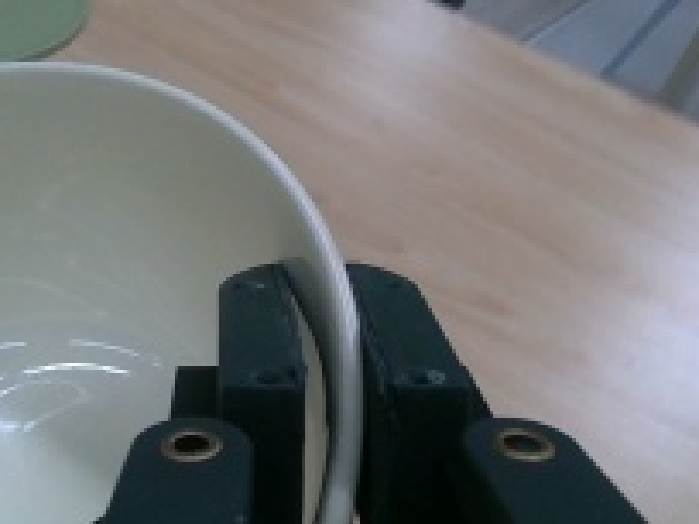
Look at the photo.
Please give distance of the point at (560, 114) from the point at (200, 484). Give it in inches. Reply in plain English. The point at (200, 484) lies at a distance from the point at (560, 114) of about 16.6 inches.
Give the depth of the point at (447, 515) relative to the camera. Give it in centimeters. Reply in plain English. The distance from the camera to the point at (447, 515) is 7.7 centimeters.
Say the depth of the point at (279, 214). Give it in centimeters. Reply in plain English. Looking through the camera, the point at (279, 214) is about 11.4 centimeters away.
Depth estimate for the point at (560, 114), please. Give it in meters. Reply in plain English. Relative to the camera, the point at (560, 114) sits at a depth of 0.449 meters.
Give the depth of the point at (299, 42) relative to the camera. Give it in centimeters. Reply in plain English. From the lens, the point at (299, 42) is about 44.1 centimeters away.
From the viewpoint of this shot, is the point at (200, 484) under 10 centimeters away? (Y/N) Y
